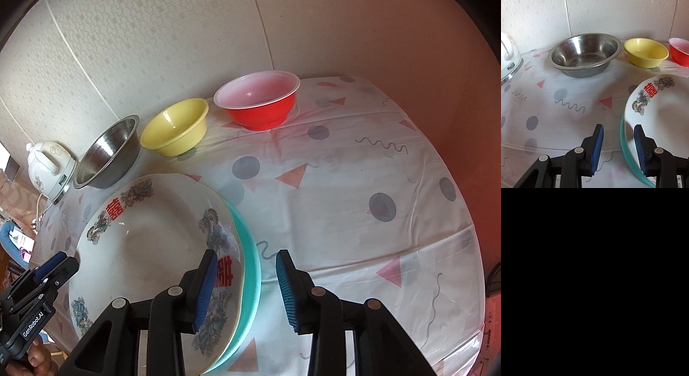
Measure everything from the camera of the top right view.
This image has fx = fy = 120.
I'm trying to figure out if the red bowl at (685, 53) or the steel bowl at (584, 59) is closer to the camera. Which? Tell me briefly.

The red bowl, I think.

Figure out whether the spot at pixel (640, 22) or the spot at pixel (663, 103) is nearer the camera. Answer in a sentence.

Pretty sure it's the spot at pixel (663, 103).

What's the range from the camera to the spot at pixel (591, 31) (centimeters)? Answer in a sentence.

The depth is 38.7cm.

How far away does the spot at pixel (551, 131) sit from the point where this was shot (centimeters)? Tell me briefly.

19.4cm.

